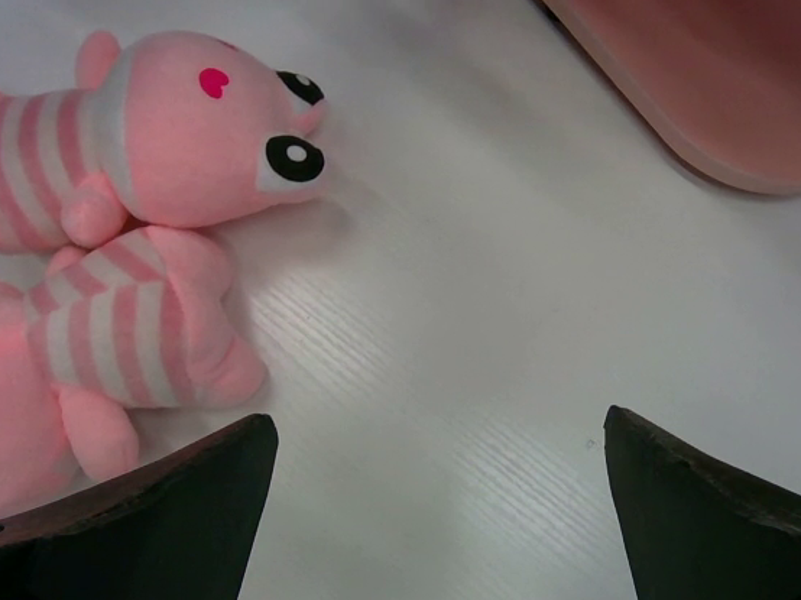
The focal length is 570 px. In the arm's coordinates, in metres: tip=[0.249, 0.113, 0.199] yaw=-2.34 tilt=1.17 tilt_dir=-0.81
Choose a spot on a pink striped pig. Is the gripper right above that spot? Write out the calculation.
Pink striped pig: at (181, 132)
Where the gripper would land: (420, 476)
Gap right in the image ≈ -0.115 m
Gap up in the image ≈ 0.148 m
Image right, in the arm's axes = (cos(yaw), sin(yaw)) = (cos(-2.34), sin(-2.34)) = (-0.696, -0.718)
Image up, in the arm's axes = (-sin(yaw), cos(yaw)) = (0.718, -0.696)
Move = gap right × image right + gap up × image up = -0.115 × (-0.696, -0.718) + 0.148 × (0.718, -0.696) = (0.186, -0.020) m
New position = tip + move = (0.249, 0.113) + (0.186, -0.020) = (0.435, 0.093) m
Distance to move = √(0.186² + (-0.020)²) = 0.187 m
Lined up (within 0.02 m)? 0.187 ≥ 0.02, so no
